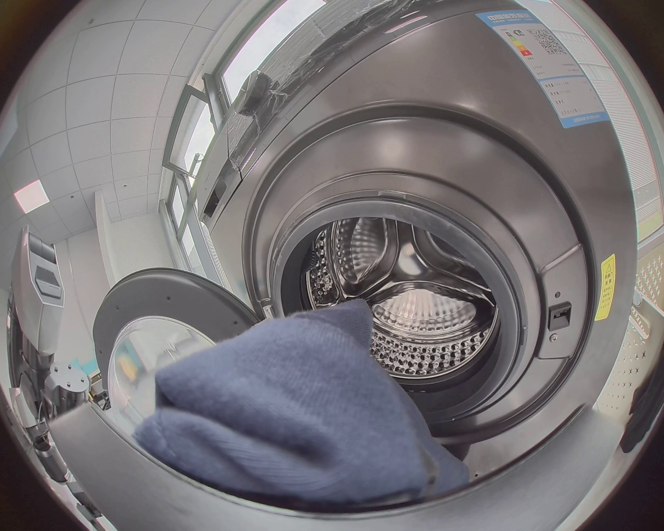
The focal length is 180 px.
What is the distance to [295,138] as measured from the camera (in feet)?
0.499

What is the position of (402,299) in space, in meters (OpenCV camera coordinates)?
(0.188, 0.093, 0.464)

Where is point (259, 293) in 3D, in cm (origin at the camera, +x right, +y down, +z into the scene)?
(-12.9, 5.1, 30.5)

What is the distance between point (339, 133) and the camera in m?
0.133

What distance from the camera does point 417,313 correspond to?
441 mm

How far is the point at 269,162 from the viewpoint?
18.2 centimetres

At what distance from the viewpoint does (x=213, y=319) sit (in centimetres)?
25.9

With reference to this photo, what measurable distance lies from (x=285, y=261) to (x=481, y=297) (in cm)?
43.8

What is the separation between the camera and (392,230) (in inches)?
16.30

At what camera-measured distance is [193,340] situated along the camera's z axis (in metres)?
0.239

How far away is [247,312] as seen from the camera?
0.288 meters

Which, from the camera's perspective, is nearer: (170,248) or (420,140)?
(420,140)

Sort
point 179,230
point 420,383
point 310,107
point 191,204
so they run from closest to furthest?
point 310,107 → point 420,383 → point 191,204 → point 179,230

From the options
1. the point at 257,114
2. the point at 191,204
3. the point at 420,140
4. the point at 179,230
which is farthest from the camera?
the point at 179,230

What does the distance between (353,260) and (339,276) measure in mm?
77

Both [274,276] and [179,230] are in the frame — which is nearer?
[274,276]

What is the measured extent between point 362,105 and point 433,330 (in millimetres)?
483

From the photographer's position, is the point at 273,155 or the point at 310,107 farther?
the point at 273,155

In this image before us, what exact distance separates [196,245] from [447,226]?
288.5 centimetres

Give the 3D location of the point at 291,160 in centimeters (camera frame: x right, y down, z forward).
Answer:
(-4.4, -11.0, 17.1)

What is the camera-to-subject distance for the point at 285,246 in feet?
0.705

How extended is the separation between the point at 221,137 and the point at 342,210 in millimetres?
253

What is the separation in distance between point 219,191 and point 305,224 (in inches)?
7.48
